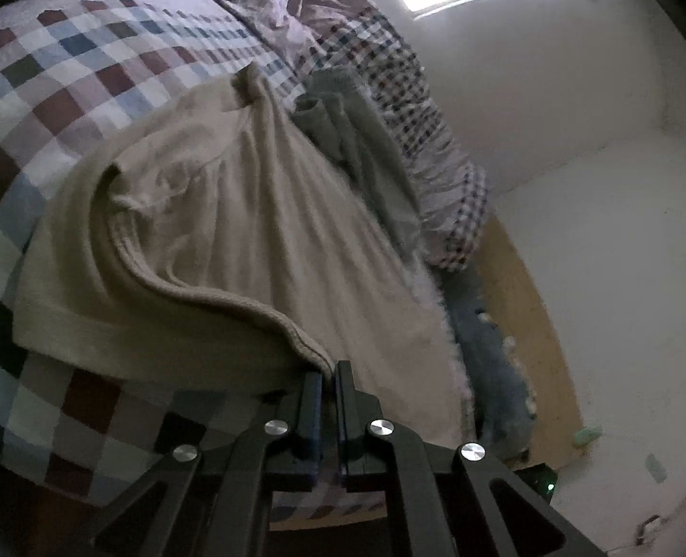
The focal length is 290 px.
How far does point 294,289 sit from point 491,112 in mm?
1624

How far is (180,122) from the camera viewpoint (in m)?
0.131

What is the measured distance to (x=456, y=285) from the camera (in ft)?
3.549

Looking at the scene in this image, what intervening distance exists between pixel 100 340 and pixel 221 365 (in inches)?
2.01

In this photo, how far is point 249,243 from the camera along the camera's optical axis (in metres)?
0.158

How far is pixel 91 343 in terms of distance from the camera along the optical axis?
0.076 metres

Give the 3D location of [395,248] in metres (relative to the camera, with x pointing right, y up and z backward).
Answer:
(0.110, 0.063, -0.610)

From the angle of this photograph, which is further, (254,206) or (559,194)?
(559,194)

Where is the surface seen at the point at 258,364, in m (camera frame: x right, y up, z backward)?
(-0.034, -0.035, -0.112)

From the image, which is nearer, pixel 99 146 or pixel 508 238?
pixel 99 146

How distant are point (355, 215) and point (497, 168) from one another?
1.619 metres

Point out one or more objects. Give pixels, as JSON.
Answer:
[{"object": "checked bedspread", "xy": [45, 121]}]

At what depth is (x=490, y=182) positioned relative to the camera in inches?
62.07

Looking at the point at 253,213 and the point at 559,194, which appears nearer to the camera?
the point at 253,213

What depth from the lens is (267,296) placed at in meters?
0.156

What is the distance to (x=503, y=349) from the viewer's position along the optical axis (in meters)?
0.865

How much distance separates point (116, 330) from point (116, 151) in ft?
0.252

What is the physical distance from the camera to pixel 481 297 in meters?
1.129
